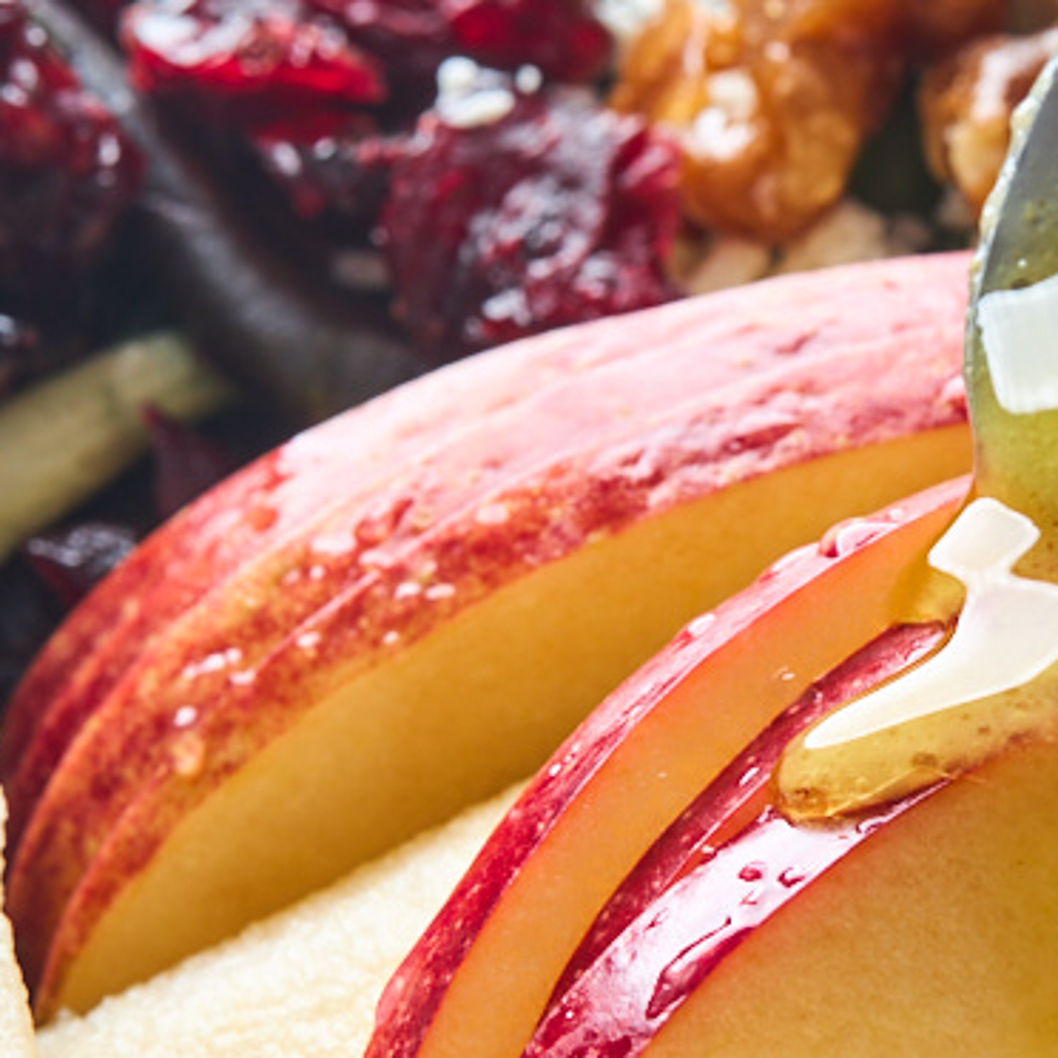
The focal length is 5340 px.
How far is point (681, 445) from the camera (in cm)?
27.2
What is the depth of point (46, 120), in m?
0.300
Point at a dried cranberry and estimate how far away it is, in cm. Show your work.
Position in the image: (527, 220)
Edge pixels: (391, 265), (678, 172)
Span in the image = sqrt((678 - 391)^2 + (265 - 172)^2) = 302 px
True span ≈ 1.7 cm
Depth = focal length * true span / span in the image = 5340 * 1.7 / 302 = 30.1 cm
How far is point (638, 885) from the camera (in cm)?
25.1
